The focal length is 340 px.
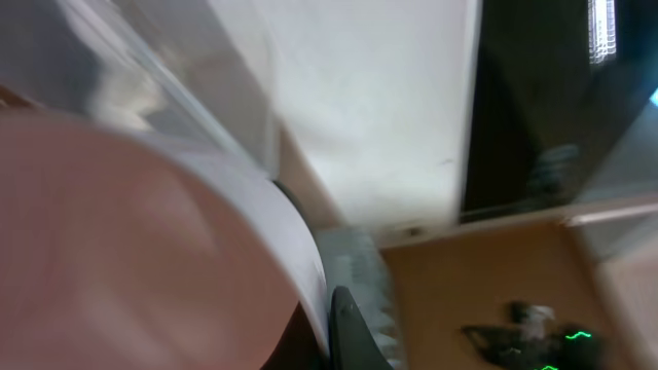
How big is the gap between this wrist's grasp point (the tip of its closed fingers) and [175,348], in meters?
0.07

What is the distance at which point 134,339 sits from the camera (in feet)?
0.39

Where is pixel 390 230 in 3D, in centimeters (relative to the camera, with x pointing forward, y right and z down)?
(123.6, 22.4, 16.6)

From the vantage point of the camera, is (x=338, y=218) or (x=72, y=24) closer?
(x=72, y=24)

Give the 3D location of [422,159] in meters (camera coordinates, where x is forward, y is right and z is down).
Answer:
(0.841, 0.233, -0.066)

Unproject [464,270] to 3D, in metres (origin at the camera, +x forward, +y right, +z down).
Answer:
(1.265, 0.512, 0.323)

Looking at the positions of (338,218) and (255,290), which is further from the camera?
(338,218)

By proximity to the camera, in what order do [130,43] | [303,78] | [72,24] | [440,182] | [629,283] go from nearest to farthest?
[72,24] < [130,43] < [303,78] < [440,182] < [629,283]

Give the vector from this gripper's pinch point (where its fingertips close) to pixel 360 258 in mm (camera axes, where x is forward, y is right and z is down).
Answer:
(600, 65, 117)

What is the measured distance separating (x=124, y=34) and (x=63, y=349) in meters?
0.21

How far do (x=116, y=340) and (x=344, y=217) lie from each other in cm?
101.1

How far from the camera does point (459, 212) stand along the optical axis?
1.15m

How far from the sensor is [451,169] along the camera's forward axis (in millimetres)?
881

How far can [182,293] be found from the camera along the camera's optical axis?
0.12 m

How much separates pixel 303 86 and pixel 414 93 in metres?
0.21

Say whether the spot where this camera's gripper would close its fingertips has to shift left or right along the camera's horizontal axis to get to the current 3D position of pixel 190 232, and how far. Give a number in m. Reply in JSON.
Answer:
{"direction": "left", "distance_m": 0.046}

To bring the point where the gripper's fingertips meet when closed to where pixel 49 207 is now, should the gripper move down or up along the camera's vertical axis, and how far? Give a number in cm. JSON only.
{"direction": "up", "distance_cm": 2.7}

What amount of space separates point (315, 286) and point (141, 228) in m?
0.07

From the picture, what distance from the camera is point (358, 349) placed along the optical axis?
0.198 ft

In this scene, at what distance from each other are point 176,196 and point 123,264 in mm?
34

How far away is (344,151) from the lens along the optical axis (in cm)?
79.8

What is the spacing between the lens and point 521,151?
0.95 meters

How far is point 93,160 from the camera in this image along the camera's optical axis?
0.10m

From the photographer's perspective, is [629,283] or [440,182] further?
[629,283]

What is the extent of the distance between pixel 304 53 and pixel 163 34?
0.27m

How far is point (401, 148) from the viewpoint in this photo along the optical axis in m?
0.79

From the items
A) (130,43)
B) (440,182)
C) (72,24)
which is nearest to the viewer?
(72,24)
